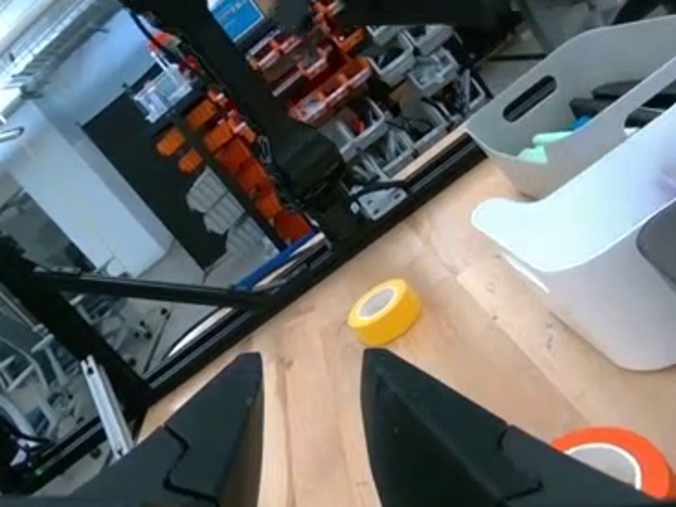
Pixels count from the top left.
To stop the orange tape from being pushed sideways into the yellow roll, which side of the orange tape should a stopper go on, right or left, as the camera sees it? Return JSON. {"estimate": "left"}
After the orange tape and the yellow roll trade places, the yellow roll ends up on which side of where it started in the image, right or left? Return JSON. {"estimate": "right"}
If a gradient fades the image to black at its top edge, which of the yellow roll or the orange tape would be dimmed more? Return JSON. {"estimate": "the yellow roll"}
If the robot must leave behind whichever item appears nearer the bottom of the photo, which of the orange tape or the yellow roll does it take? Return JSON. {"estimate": "the yellow roll"}
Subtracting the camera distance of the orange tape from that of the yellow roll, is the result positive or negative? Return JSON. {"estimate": "positive"}
